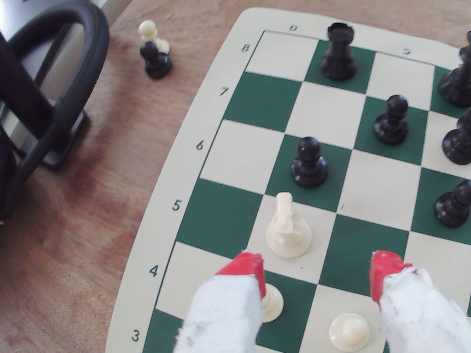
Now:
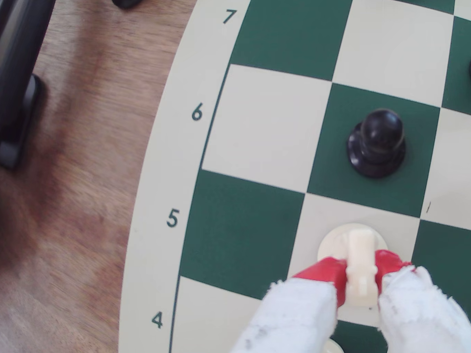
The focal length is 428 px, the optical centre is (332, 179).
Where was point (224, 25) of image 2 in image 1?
[220, 96]
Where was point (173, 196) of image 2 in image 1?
[178, 193]
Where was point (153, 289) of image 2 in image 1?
[154, 251]
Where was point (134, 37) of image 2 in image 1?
[159, 97]
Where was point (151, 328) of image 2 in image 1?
[147, 276]
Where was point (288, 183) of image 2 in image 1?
[253, 188]
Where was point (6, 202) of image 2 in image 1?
[42, 191]
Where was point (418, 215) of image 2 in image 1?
[335, 211]
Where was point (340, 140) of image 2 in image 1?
[287, 166]
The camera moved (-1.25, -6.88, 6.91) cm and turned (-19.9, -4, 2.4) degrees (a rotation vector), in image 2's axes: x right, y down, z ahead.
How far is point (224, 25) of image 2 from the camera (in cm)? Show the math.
Match in image 1: (220, 96)
Lens distortion: too large to triangulate
Depth ≈ 14.4 cm
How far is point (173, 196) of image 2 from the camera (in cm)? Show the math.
Match in image 1: (178, 193)
Lens distortion: too large to triangulate
Depth ≈ 13.7 cm
